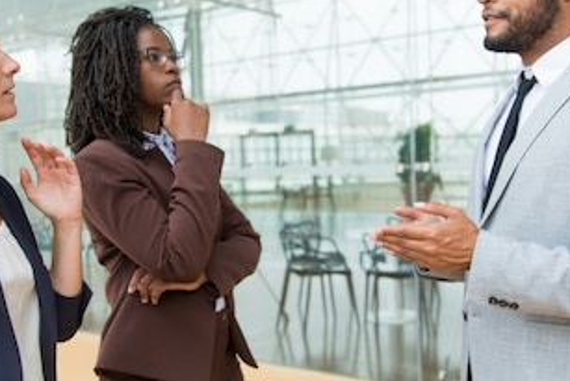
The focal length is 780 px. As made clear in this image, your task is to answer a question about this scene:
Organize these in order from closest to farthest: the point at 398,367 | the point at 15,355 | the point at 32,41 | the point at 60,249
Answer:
the point at 15,355
the point at 60,249
the point at 398,367
the point at 32,41

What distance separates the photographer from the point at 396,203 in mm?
4641

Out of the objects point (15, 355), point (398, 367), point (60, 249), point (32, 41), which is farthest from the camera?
point (32, 41)

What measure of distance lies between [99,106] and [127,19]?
0.67 ft

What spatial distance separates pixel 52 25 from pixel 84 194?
5553 millimetres

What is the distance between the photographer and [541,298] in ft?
3.77

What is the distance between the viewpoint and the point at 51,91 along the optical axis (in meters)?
6.75

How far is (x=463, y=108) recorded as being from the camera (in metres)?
4.41

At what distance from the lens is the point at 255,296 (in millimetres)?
5516

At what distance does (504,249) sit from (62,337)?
0.81 metres

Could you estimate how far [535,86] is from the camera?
1.38 meters

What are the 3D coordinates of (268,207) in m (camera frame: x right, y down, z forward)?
(-0.11, 0.11, 5.27)

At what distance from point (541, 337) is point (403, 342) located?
3509 millimetres

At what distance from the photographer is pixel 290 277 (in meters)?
5.30

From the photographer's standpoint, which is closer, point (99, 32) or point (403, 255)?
point (403, 255)

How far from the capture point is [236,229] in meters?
1.86

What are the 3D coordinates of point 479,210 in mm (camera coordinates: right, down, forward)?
(360, 38, 1443)

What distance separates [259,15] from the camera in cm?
526

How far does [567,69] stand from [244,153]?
4.14 metres

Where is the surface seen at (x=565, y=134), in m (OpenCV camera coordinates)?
(0.43, -0.09, 1.21)

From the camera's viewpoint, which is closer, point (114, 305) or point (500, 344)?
point (500, 344)

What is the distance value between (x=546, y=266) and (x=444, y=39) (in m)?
3.47
